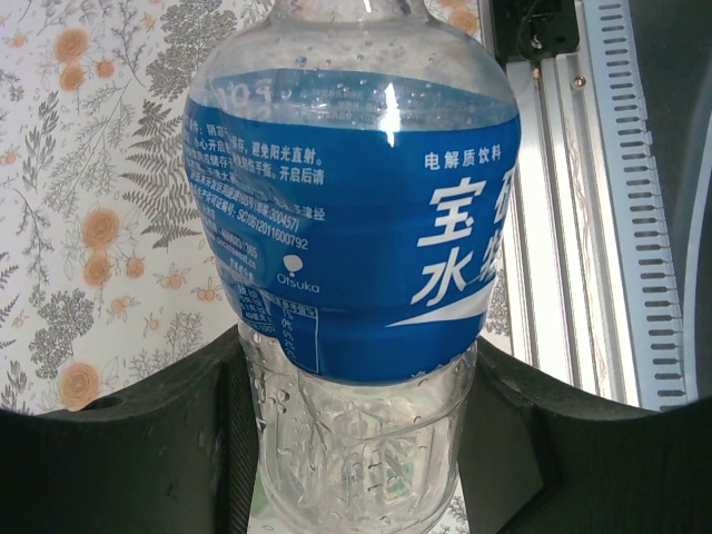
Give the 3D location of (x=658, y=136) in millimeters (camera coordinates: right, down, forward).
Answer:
(255, -110, 359)

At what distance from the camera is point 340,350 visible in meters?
0.074

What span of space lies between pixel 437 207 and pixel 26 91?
1.866 ft

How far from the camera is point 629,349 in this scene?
1.090 feet

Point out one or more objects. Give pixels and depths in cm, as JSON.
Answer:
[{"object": "aluminium rail", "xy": [601, 223], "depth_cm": 35.3}, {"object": "squat blue-labelled bottle", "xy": [350, 223], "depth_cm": 6.3}]

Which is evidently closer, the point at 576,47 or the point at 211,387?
the point at 211,387

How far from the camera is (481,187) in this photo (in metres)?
0.066

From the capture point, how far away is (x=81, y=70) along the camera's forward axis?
0.457m

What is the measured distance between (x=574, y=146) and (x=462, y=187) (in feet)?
1.187

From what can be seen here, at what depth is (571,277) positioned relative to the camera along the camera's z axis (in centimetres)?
34.8

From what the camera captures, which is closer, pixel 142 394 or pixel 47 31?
pixel 142 394

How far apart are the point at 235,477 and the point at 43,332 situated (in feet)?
1.318

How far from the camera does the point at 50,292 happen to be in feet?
1.358

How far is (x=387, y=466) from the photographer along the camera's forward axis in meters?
0.094

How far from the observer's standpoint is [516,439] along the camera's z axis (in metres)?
0.070

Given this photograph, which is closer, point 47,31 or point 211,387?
point 211,387

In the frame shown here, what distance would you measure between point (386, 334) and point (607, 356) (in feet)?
1.080

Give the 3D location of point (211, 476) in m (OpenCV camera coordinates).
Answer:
(-0.029, 0.043, 0.088)
